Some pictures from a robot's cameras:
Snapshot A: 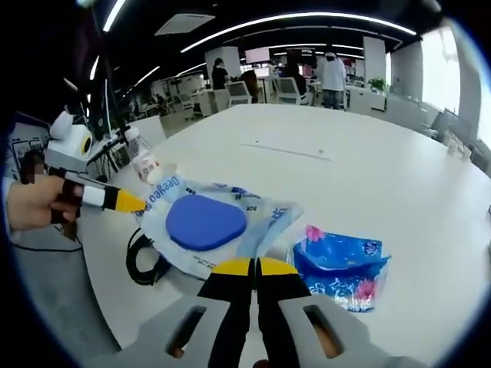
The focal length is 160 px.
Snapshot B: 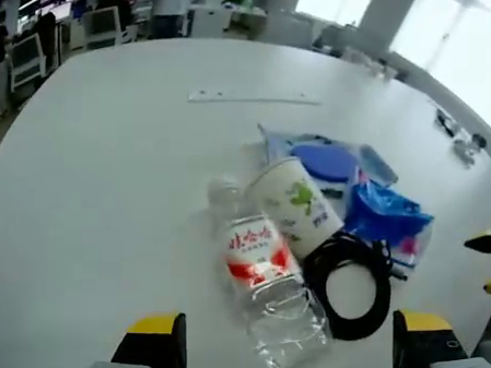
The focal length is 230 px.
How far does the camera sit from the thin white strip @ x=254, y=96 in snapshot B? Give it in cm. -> 45.3
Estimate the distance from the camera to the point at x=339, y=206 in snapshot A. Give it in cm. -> 24.9
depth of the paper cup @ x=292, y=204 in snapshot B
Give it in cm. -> 19.5
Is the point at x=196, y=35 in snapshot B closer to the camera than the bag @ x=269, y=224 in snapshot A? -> No.
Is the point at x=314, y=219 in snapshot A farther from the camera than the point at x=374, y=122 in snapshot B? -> No.
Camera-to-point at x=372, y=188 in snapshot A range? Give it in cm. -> 26.5
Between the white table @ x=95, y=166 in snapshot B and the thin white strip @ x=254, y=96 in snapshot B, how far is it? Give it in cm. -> 32.3
